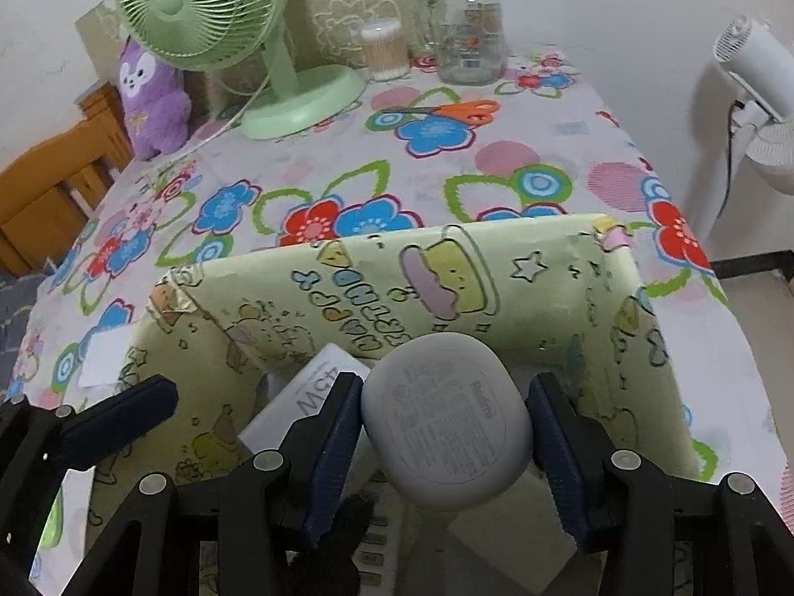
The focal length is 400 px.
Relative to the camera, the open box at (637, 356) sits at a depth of 4.3in.
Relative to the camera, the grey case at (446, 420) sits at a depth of 4.1in.
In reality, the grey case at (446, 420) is 1.7in wide.
